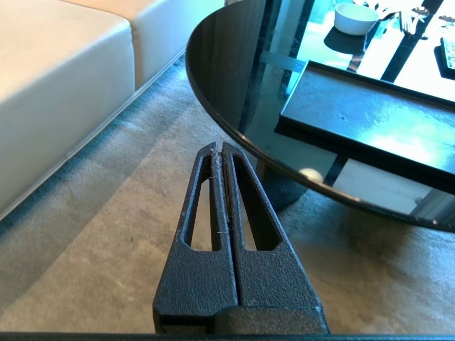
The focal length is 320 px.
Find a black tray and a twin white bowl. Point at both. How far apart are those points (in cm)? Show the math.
Black tray: at (407, 132), depth ≈ 60.1 cm
Twin white bowl: at (355, 16), depth ≈ 93.8 cm
Offset in the image plane ≈ 39.4 cm
Depth offset = 93.8 − 60.1 = 33.7 cm
Straight-line distance = √(offset in the image plane² + depth offset²) = √(39.4² + 33.7²) = 51.8 cm
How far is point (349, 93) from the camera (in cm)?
68.0
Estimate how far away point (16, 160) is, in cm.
76.5
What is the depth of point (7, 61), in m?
0.738
